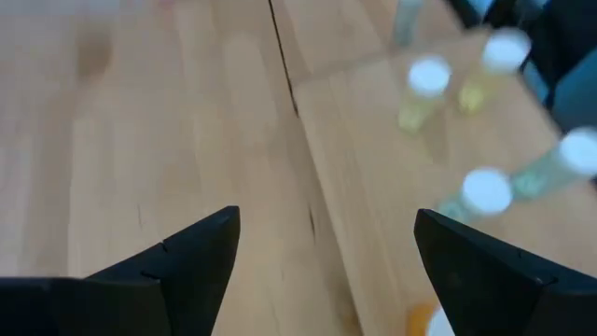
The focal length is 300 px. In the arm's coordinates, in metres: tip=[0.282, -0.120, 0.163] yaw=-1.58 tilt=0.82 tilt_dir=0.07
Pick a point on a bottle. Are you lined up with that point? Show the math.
Bottle: pixel (506, 49)
Spot straight below the gripper: (331, 280)
Error right in the image ≈ 0.126 m
Error up in the image ≈ 0.131 m
Image right, in the arm's axes = (cos(yaw), sin(yaw)) = (cos(-1.58), sin(-1.58)) = (-0.009, -1.000)
Image up, in the arm's axes = (-sin(yaw), cos(yaw)) = (1.000, -0.009)
Move = error right · image right + error up · image up = 0.126 · (-0.009, -1.000) + 0.131 · (1.000, -0.009) = (0.130, -0.127) m
New position = tip + move = (0.282, -0.120) + (0.130, -0.127) = (0.412, -0.247) m
Distance to move = √(0.130² + (-0.127)²) = 0.182 m
Lined up (within 0.02 m)? 0.182 ≥ 0.02, so no
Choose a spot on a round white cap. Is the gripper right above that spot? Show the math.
Round white cap: pixel (430, 73)
Spot straight below the gripper: (331, 280)
Error right in the image ≈ 0.073 m
Error up in the image ≈ 0.117 m
Image right, in the arm's axes = (cos(yaw), sin(yaw)) = (cos(-1.58), sin(-1.58)) = (-0.009, -1.000)
Image up, in the arm's axes = (-sin(yaw), cos(yaw)) = (1.000, -0.009)
Move = error right · image right + error up · image up = 0.073 · (-0.009, -1.000) + 0.117 · (1.000, -0.009) = (0.116, -0.074) m
New position = tip + move = (0.282, -0.120) + (0.116, -0.074) = (0.398, -0.194) m
Distance to move = √(0.116² + (-0.074)²) = 0.138 m
Lined up (within 0.02 m)? 0.138 ≥ 0.02, so no
